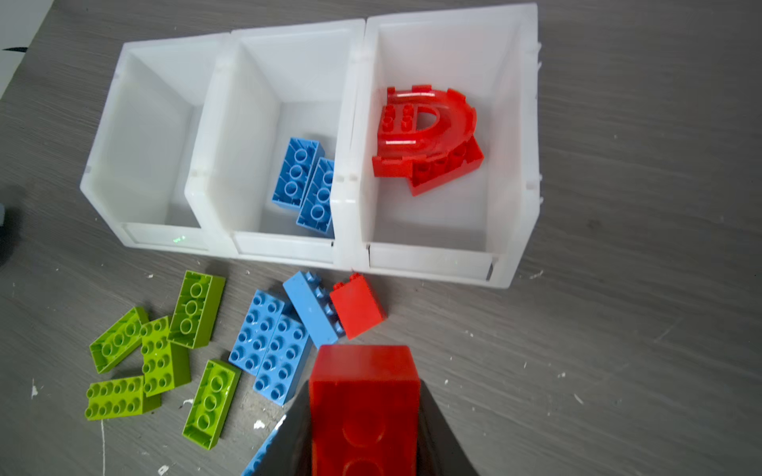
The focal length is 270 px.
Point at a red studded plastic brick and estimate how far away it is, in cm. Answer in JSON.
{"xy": [363, 380], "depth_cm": 7.3}
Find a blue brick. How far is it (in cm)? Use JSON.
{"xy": [305, 151], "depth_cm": 25.5}
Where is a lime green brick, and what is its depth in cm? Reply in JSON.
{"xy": [220, 377], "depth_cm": 24.5}
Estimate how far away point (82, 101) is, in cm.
37.6
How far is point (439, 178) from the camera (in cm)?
22.7
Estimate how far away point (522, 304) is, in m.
0.220
